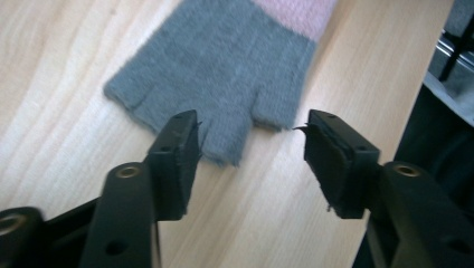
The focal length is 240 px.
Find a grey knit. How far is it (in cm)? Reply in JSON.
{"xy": [219, 64], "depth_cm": 16.5}
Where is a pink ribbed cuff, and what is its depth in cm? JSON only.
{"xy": [303, 15], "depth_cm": 17.8}
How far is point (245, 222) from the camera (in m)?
0.160
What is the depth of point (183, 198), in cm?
8.3
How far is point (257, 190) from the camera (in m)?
0.165
